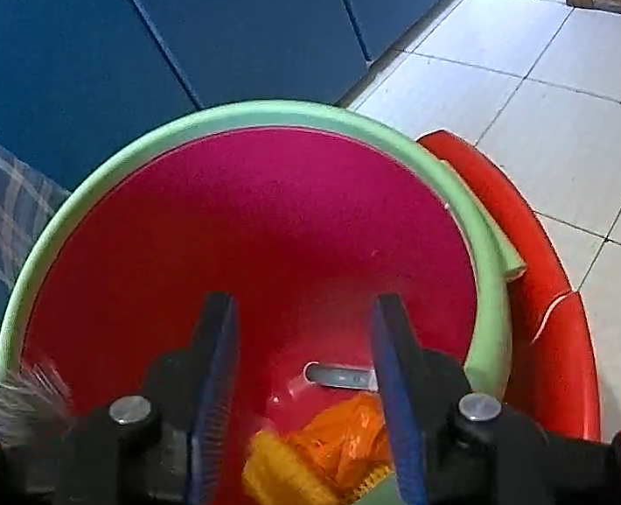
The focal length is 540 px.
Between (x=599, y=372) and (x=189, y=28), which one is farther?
(x=189, y=28)

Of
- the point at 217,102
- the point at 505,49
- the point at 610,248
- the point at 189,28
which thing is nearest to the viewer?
the point at 610,248

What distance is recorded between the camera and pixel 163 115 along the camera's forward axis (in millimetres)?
838

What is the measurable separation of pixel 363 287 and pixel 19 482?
0.32 metres

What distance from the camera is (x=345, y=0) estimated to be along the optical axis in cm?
99.3

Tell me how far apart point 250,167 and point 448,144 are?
115 millimetres

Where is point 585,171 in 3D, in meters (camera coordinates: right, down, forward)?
(0.458, -0.120, 0.803)

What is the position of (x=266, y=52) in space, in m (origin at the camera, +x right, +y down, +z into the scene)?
(-0.081, -0.359, 0.922)

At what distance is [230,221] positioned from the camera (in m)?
0.34

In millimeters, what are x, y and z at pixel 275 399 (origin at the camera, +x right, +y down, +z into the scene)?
(-30, 128, 453)

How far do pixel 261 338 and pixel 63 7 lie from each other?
0.56 m

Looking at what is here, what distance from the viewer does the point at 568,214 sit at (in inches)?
30.46

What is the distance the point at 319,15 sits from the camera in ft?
3.17

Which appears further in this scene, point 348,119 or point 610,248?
point 610,248

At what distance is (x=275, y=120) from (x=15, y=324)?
18.0 centimetres

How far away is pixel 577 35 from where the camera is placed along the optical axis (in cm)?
98.8

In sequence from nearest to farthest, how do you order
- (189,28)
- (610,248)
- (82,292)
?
(82,292) → (610,248) → (189,28)

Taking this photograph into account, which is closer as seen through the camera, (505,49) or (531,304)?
(531,304)

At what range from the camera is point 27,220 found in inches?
16.31

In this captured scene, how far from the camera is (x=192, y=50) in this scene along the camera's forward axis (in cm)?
82.3

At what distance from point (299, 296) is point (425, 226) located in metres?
0.16

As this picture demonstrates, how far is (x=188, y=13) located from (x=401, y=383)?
2.725 ft

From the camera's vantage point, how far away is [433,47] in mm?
1140
